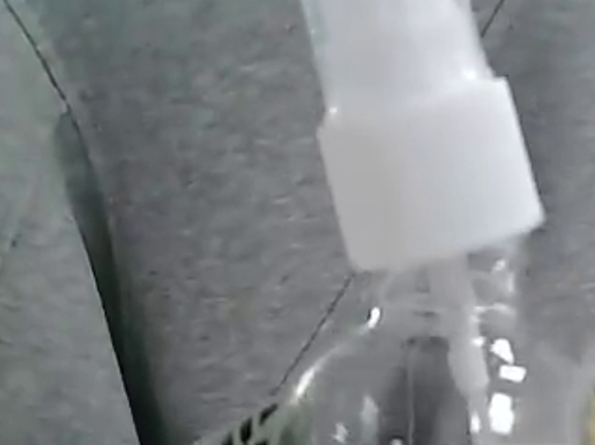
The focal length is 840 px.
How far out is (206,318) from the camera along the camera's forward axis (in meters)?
0.31

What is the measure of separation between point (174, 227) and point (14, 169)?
5.4cm

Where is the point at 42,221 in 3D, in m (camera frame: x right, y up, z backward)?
(-0.084, 0.000, -0.296)

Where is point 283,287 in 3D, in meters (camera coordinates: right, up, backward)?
(-0.005, -0.023, -0.300)

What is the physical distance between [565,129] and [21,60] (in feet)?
0.59

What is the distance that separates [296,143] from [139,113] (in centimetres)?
5.4

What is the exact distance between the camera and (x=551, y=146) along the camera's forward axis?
0.905 ft

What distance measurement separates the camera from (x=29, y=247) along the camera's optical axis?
0.974 ft

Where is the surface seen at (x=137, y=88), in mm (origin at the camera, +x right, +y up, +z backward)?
(-52, 44, -289)

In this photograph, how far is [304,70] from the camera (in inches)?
10.86

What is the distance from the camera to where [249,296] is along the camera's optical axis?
0.30 metres

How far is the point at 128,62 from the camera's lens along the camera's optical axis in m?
0.29

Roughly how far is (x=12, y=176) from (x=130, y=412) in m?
0.09

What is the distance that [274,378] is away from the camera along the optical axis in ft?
1.01

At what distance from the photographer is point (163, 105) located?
11.36 inches

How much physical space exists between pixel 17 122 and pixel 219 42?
0.236 feet

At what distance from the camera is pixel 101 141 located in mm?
300

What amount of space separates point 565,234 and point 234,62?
0.415ft
